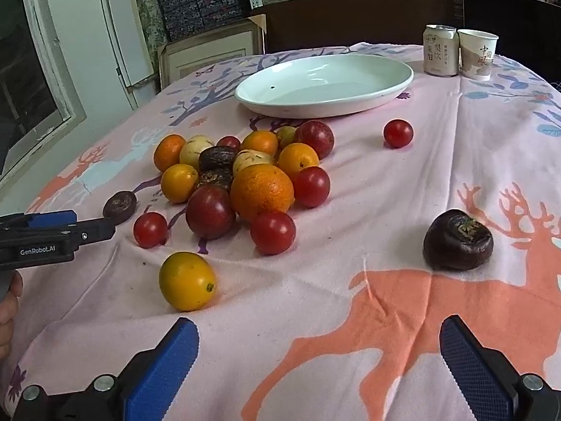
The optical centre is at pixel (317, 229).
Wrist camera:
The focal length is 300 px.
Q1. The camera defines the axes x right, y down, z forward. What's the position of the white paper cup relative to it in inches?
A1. (10.0, -12.1, 14.5)

